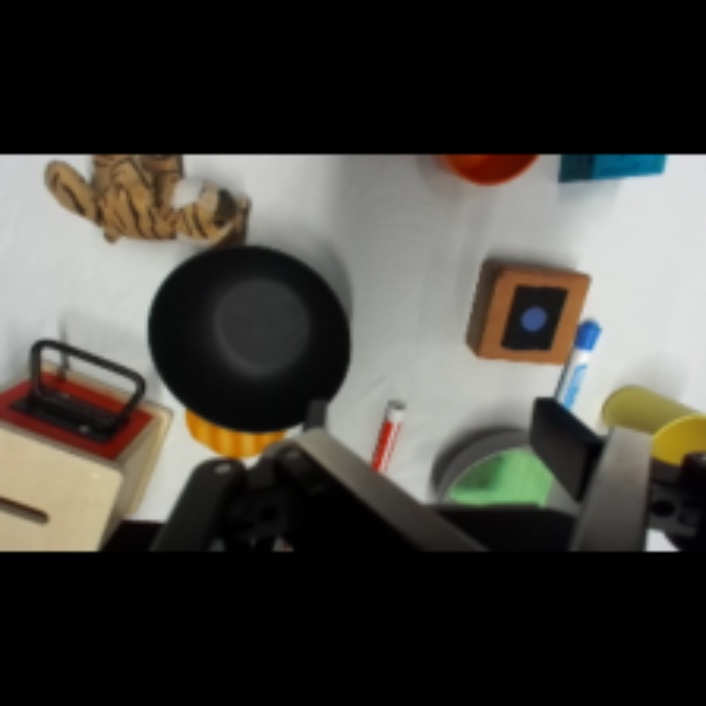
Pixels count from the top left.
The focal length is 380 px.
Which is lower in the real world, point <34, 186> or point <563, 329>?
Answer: point <34, 186>
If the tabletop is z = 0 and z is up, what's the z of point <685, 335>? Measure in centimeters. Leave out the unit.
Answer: 0.0
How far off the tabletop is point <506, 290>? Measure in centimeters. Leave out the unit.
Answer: 4.1
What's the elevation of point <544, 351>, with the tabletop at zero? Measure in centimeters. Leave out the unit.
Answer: 3.9
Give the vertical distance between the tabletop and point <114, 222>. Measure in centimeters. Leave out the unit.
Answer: 5.5
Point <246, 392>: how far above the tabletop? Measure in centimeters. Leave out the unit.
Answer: 2.0
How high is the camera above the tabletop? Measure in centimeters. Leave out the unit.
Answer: 38.0
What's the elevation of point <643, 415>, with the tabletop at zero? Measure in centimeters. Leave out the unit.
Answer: 4.8
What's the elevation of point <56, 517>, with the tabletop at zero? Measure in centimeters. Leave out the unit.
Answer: 9.9
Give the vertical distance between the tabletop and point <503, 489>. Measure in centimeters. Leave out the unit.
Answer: 1.6
